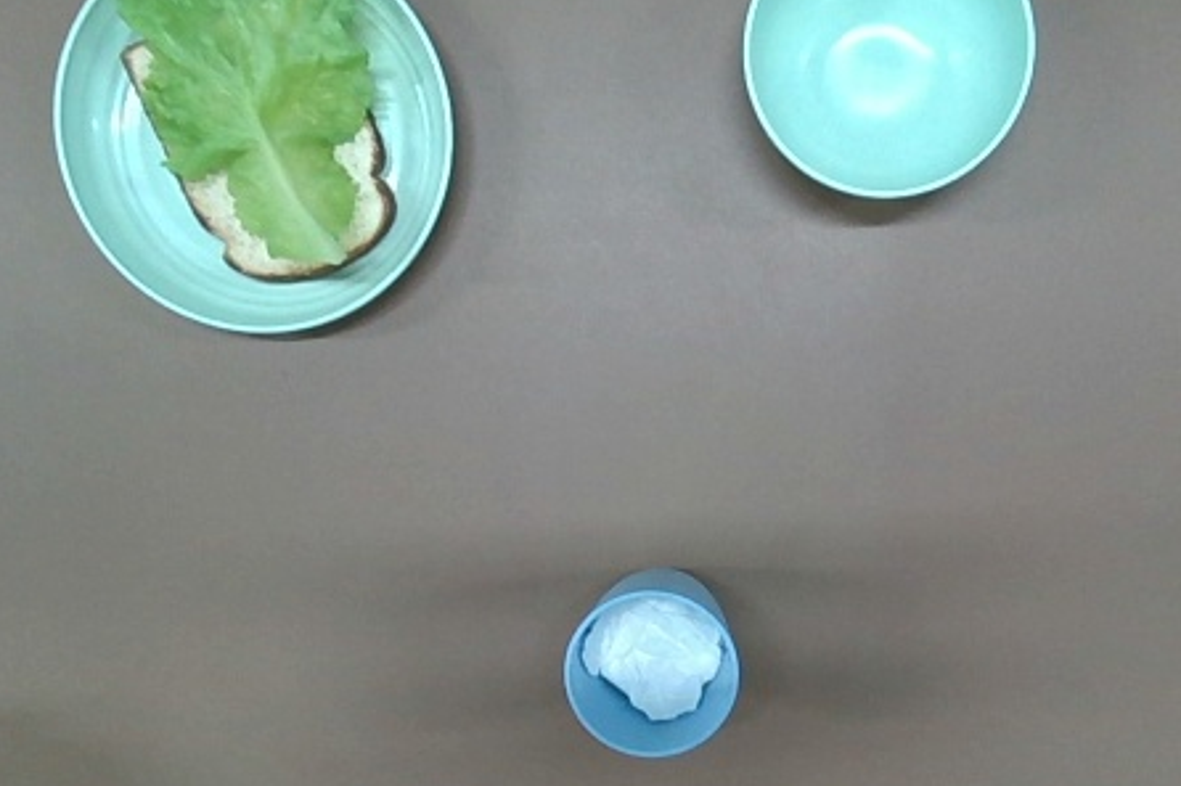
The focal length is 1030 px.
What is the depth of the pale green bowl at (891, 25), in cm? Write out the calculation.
Real size ≈ 13.4 cm
Edges: (745, 47), (1034, 47)
Apparent size = 1034 − 745 = 289 px
Distance from the camera = focal length × real size ÷ apparent size = 1030 × 13.4 ÷ 289 = 47.8 cm
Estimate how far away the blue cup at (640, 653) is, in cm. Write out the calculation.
Real size ≈ 8.3 cm
Edges: (593, 606), (716, 729)
Apparent size = √((716 − 593)² + (729 − 606)²) = 174 px
Distance from the camera = focal length × real size ÷ apparent size = 1030 × 8.3 ÷ 174 = 49.1 cm
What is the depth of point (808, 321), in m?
0.54
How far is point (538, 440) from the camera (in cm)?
55.2
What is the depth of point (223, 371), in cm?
54.9
